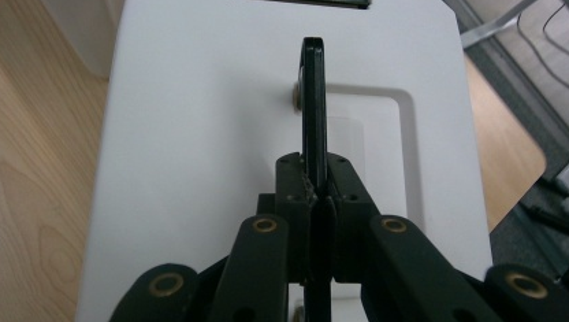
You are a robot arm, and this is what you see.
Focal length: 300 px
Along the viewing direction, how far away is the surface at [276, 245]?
Somewhere near 0.065 m.
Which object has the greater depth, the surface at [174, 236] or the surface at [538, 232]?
The surface at [538, 232], by depth.
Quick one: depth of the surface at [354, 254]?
Close to 0.079 m.
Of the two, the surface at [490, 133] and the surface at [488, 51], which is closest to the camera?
The surface at [490, 133] is in front.
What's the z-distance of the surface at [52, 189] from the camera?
Somewhere near 0.222 m.
